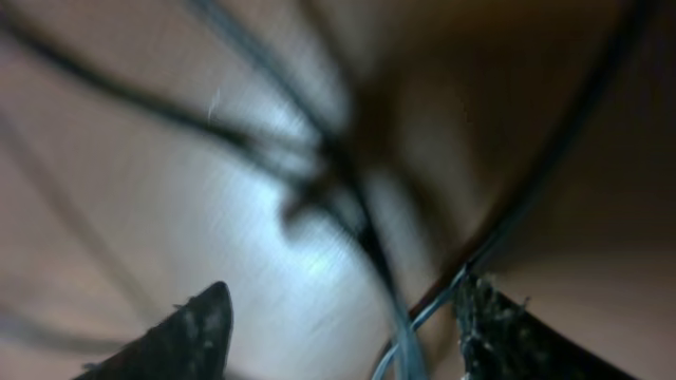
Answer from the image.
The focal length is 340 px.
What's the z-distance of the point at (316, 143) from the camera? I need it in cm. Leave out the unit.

9.6

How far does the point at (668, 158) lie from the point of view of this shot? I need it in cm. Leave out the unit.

7.9

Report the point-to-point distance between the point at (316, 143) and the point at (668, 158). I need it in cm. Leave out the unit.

8.4

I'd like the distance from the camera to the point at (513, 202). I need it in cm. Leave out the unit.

9.1

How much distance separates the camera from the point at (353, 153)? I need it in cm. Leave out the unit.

9.5

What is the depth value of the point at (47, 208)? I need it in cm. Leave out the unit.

13.3

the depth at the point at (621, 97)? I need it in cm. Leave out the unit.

7.6

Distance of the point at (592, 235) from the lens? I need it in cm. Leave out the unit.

9.0

